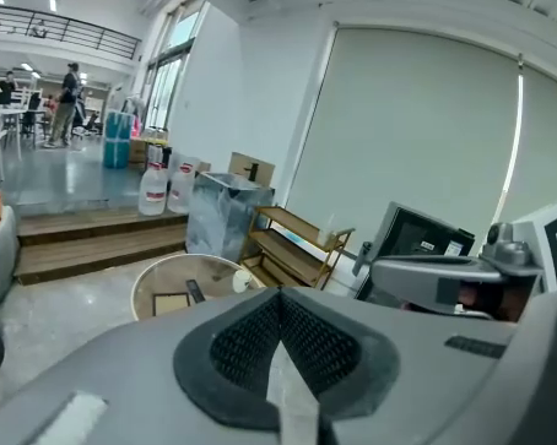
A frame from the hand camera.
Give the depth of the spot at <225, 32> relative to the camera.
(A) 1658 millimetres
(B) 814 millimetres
(A)
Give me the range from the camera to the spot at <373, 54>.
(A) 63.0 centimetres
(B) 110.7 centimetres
(B)
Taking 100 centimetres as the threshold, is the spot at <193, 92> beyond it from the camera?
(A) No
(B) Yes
(B)
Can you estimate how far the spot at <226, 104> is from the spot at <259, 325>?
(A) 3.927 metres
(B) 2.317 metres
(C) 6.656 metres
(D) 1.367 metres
(B)
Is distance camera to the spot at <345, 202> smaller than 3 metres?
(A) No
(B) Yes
(B)
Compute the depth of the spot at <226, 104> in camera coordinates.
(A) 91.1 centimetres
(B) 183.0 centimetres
(B)
